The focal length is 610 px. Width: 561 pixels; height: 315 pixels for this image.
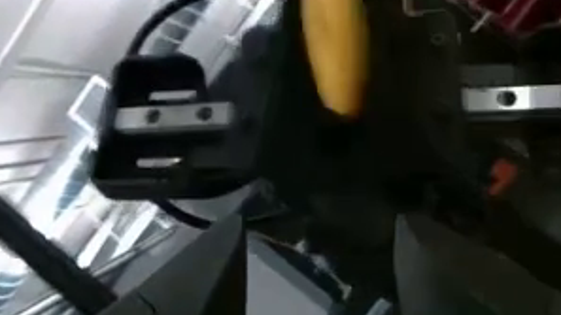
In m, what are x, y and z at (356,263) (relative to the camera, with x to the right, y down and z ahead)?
(0.030, 0.043, 0.253)

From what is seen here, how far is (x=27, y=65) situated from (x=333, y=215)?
346.2 cm

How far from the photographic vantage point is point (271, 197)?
19.7 cm

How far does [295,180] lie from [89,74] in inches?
157.40

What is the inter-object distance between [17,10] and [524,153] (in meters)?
3.198

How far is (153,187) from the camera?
205mm

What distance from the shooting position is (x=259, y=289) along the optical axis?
15.766 ft

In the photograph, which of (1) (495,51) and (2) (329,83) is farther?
(1) (495,51)

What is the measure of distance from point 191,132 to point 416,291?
12.5cm

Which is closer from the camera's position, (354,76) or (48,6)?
(354,76)

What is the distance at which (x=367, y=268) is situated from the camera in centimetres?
25.6

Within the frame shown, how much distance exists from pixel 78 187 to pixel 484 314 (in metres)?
4.197

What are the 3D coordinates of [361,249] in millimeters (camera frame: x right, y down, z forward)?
(30, 35, 233)

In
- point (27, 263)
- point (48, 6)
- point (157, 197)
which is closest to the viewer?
point (157, 197)

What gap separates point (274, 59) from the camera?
0.167 meters

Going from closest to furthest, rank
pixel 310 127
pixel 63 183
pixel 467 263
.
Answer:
pixel 467 263
pixel 310 127
pixel 63 183

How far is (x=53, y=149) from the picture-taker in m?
4.045

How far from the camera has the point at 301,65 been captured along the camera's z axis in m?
0.167

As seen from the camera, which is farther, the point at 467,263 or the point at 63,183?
the point at 63,183

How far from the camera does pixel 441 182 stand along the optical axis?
193mm

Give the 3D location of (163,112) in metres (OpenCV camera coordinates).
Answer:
(-0.041, -0.016, 0.211)

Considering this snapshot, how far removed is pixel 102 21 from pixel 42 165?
106.8cm

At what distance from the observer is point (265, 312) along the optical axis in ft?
15.717
